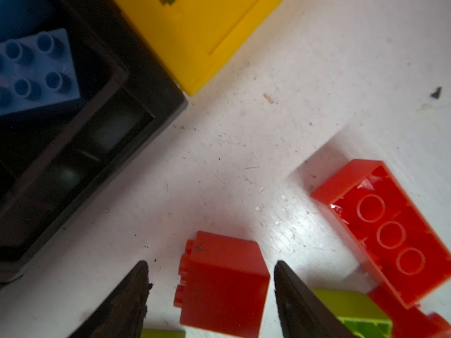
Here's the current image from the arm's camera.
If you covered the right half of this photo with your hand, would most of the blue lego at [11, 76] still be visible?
yes

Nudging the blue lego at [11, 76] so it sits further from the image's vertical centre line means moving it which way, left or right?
left

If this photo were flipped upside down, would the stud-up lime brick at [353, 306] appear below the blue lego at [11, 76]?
no

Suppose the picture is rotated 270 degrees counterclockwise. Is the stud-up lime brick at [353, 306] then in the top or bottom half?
bottom

